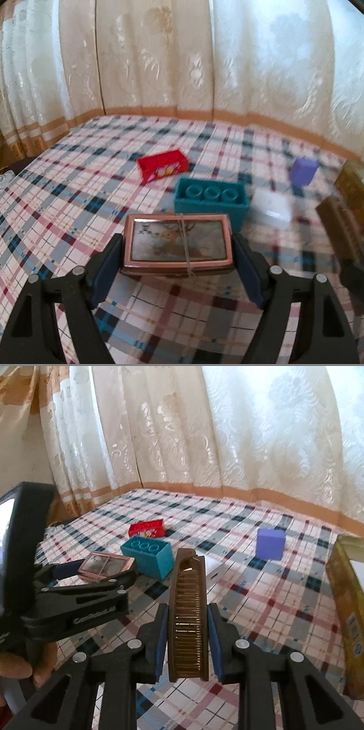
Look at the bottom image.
### What's the depth of the point at (68, 591) in this frame (cm)? Tell me briefly.
12.0 cm from the camera.

### What's the depth of the point at (161, 477) in this frame (cm)? Tell me briefly.
53.7 cm from the camera.

### What's the depth of the brown comb at (188, 619) in this frame (cm)? Tell me briefly.
10.6 cm from the camera.

### What's the depth of the point at (104, 533) in this frame (cm)? Tell me briefly.
37.6 cm from the camera.

### What's the depth of the point at (91, 549) in this frame (cm)? Tell me briefly.
32.9 cm from the camera.

